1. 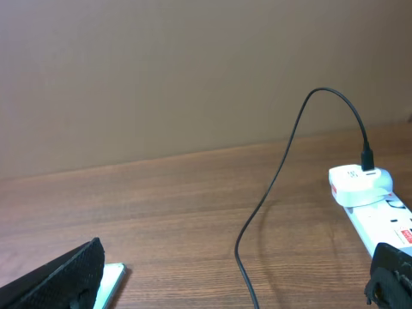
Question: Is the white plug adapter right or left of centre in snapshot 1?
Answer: Right

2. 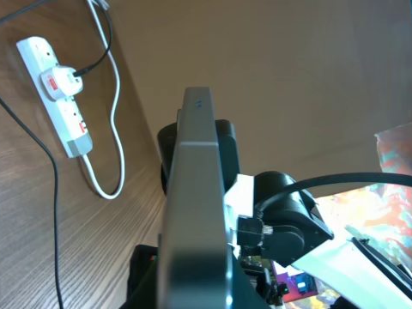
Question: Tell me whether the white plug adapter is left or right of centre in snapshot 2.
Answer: Left

